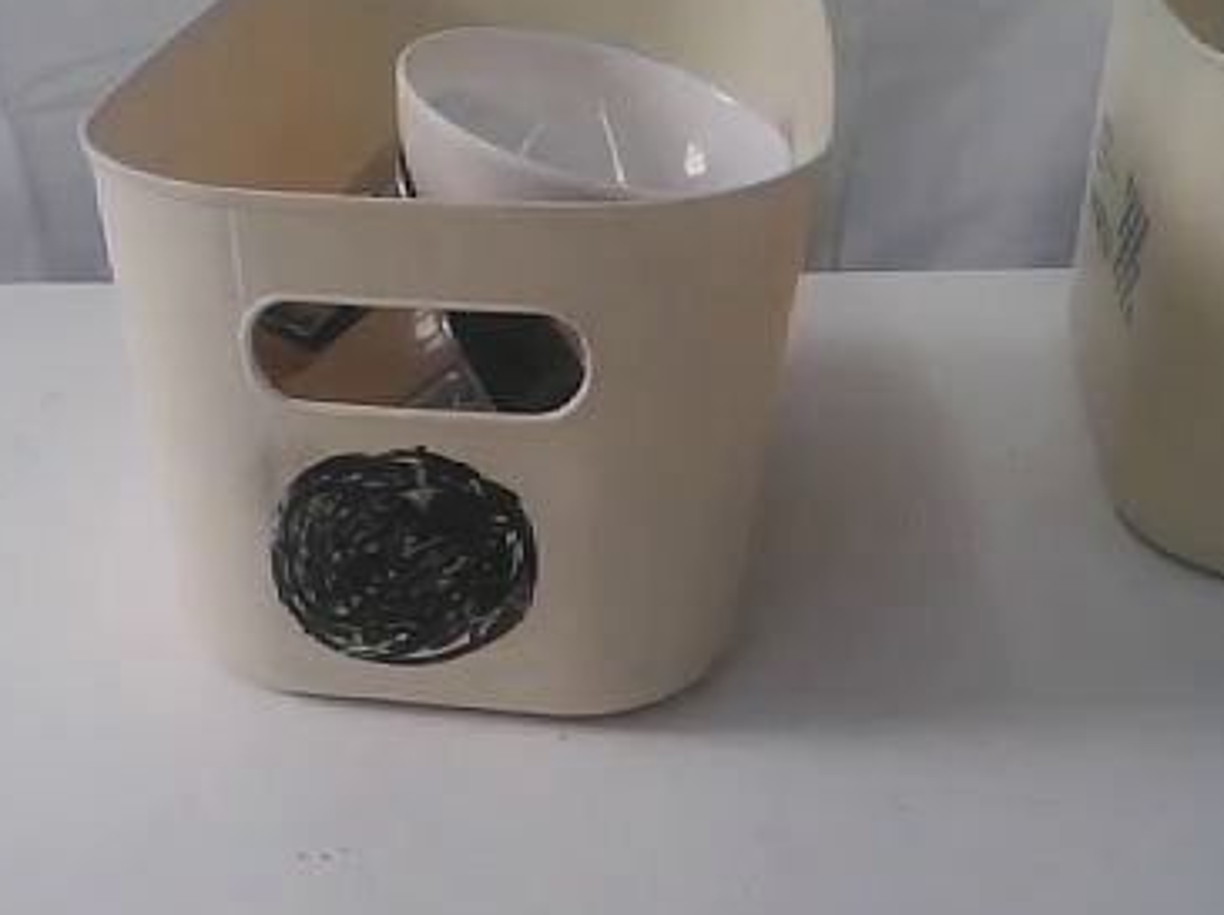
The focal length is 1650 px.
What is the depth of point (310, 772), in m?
0.424
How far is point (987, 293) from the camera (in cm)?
68.7
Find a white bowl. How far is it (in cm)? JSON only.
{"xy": [511, 115], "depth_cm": 48.0}
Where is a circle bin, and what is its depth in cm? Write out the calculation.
Position in the image: (548, 564)
Edge pixels: (129, 338), (783, 338)
Size in the image = 783 - 129 = 654 px
Physical size: about 15.4 cm
Distance = focal length * physical size / size in the image = 1650 * 15.4 / 654 = 38.9 cm
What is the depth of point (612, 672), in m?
0.426
